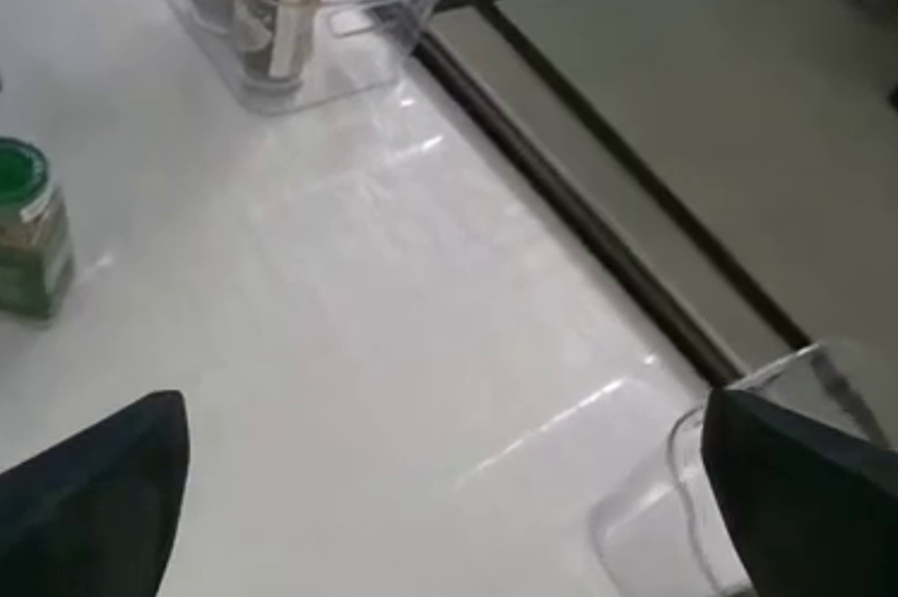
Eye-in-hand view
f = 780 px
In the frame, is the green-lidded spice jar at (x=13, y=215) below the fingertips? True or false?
False.
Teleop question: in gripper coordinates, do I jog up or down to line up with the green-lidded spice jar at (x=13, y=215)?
Down.
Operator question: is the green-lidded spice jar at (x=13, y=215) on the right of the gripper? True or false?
False.
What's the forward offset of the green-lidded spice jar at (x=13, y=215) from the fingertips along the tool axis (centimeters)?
26.1 cm.
